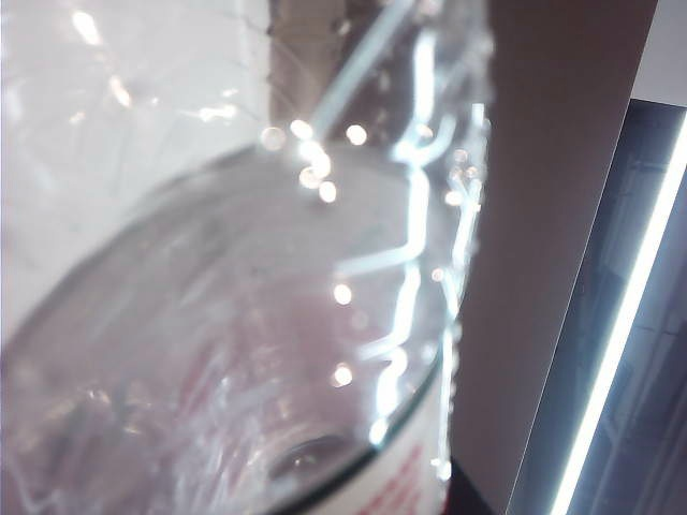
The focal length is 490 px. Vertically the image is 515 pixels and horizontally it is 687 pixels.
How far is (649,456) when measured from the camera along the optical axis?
2.168 m

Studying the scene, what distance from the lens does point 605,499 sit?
2.296m

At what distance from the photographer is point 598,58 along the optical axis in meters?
0.331

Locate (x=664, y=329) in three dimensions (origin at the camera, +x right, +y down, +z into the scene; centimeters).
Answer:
(123.1, 28.9, 191.4)

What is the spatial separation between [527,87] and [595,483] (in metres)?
2.467

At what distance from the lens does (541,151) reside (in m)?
0.355

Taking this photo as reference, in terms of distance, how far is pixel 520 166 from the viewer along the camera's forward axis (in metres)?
0.363

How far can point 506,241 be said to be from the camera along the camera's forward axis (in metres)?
0.380

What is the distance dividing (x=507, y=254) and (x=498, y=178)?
2.38 inches

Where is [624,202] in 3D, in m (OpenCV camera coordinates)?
(1.029, -0.202, 1.840)

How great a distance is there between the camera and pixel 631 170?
5.827 feet

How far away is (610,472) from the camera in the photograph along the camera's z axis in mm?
2229

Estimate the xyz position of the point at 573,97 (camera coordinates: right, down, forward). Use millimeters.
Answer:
(156, -110, 341)

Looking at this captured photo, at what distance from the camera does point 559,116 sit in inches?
13.62
